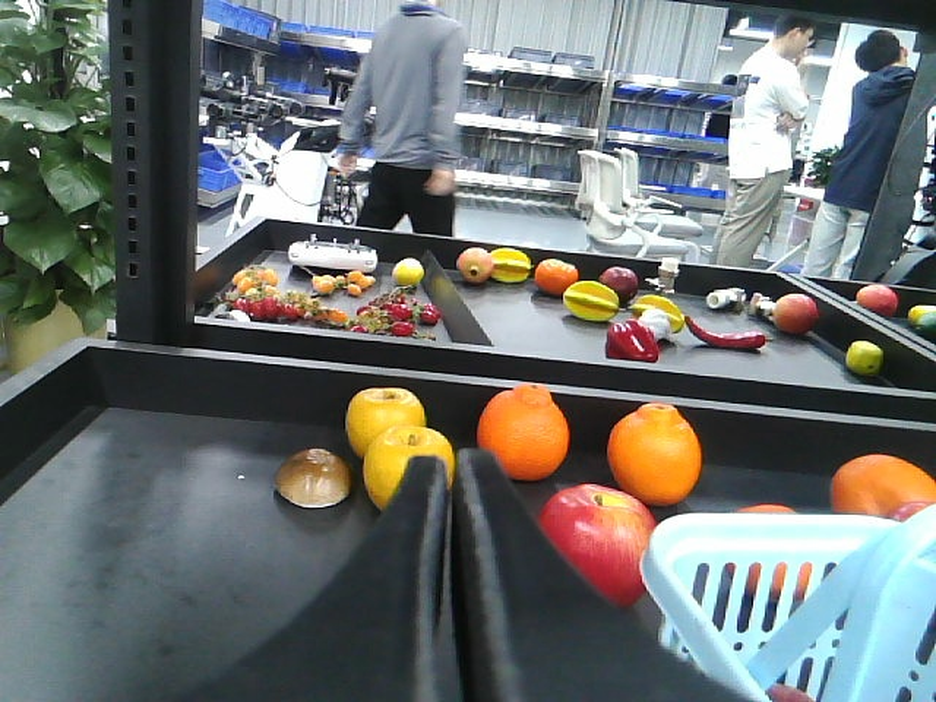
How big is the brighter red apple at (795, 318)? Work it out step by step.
Actual size: about 7.1 cm
Endpoints: (795, 294), (795, 334)
Size in pixels = 334 - 294 = 40 px
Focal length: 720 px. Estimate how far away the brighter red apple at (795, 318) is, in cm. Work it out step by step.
Depth = focal length * actual size / size in pixels = 720 * 7.1 / 40 = 127.8 cm
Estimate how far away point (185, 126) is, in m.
0.747
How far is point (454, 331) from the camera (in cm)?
113.3
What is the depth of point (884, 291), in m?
1.458
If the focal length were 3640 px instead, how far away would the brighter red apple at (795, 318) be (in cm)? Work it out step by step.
Depth = focal length * actual size / size in pixels = 3640 * 7.1 / 40 = 646.1 cm
